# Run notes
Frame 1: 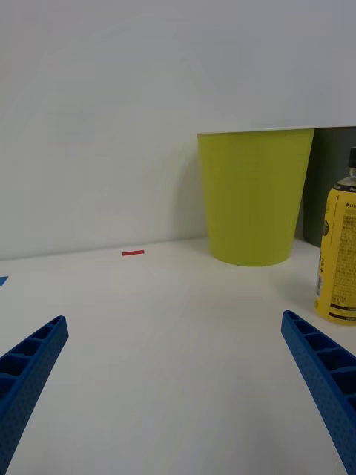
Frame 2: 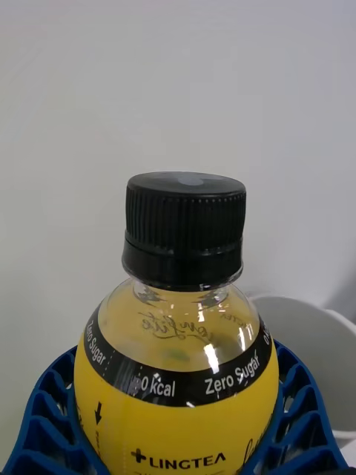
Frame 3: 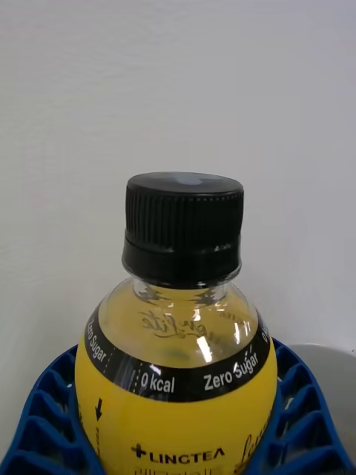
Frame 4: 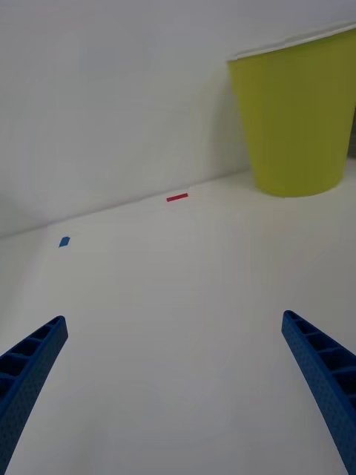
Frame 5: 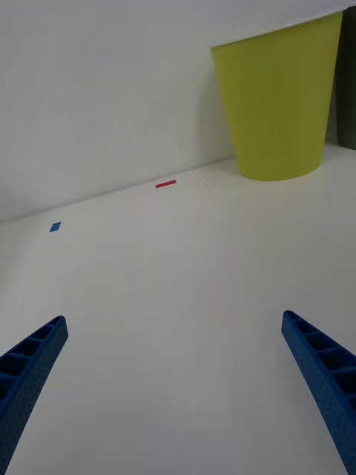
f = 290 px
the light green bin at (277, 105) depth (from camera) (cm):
44.6
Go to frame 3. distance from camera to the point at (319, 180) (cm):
30.2
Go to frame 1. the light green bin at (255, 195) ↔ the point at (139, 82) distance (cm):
30.5
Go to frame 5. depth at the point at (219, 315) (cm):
29.0
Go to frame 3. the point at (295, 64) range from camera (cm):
24.5
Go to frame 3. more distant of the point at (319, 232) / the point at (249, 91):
point at (319, 232)
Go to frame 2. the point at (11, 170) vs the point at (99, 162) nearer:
point at (11, 170)
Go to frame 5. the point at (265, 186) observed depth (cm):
51.8
